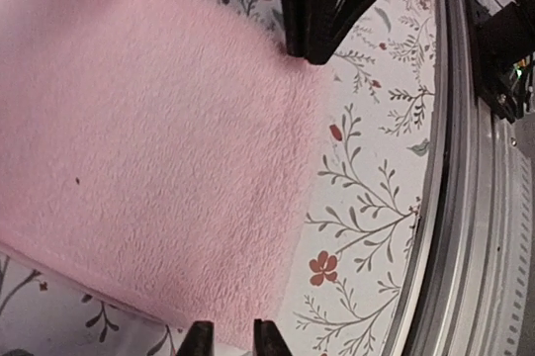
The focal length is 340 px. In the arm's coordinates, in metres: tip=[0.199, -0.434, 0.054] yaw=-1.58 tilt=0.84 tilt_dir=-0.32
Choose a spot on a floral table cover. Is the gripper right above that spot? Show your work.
Floral table cover: pixel (11, 338)
Where the gripper would land: (198, 316)
Error right in the picture ≈ -0.083 m
Error up in the picture ≈ -0.016 m
Picture right, in the arm's axes = (cos(yaw), sin(yaw)) = (cos(-1.58), sin(-1.58)) = (-0.009, -1.000)
Picture up, in the arm's axes = (-sin(yaw), cos(yaw)) = (1.000, -0.009)
Move = error right * picture right + error up * picture up = -0.083 * (-0.009, -1.000) + (-0.016) * (1.000, -0.009) = (-0.015, 0.083) m
New position = tip + move = (0.199, -0.434) + (-0.015, 0.083) = (0.184, -0.351) m
Length of the move = sqrt((-0.015)^2 + 0.083^2) = 0.084 m
Lined up (within 0.02 m)? 0.084 >= 0.02, so no
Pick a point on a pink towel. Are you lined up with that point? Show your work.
Pink towel: pixel (116, 129)
Where the gripper would land: (198, 316)
Error right in the picture ≈ -0.042 m
Error up in the picture ≈ 0.083 m
Picture right, in the arm's axes = (cos(yaw), sin(yaw)) = (cos(-1.58), sin(-1.58)) = (-0.009, -1.000)
Picture up, in the arm's axes = (-sin(yaw), cos(yaw)) = (1.000, -0.009)
Move = error right * picture right + error up * picture up = -0.042 * (-0.009, -1.000) + 0.083 * (1.000, -0.009) = (0.083, 0.041) m
New position = tip + move = (0.199, -0.434) + (0.083, 0.041) = (0.282, -0.393) m
Length of the move = sqrt(0.083^2 + 0.041^2) = 0.093 m
Lined up (within 0.02 m)? 0.093 >= 0.02, so no
